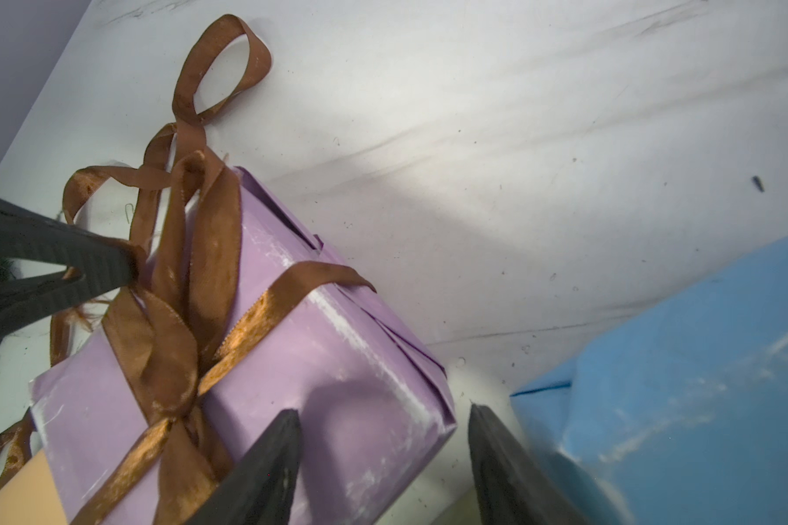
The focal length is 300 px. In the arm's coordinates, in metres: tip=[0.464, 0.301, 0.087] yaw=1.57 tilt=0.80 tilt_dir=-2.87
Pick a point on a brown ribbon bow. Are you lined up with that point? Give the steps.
Brown ribbon bow: at (171, 345)
Where the gripper would land if lowered vertically: (383, 425)
Offset right in the picture ≈ -0.077 m
Offset up in the picture ≈ 0.023 m
Picture right, in the arm's axes = (cos(yaw), sin(yaw)) = (cos(1.57), sin(1.57)) = (0.001, 1.000)
Picture up, in the arm's axes = (-sin(yaw), cos(yaw)) = (-1.000, 0.001)
Move = offset right × picture right + offset up × picture up = -0.077 × (0.001, 1.000) + 0.023 × (-1.000, 0.001) = (-0.023, -0.077) m
New position = tip + move = (0.464, 0.301) + (-0.023, -0.077) = (0.441, 0.224) m
Length of the move = √((-0.023)² + (-0.077)²) = 0.080 m
Lined up (within 0.02 m)? 0.080 ≥ 0.02, so no
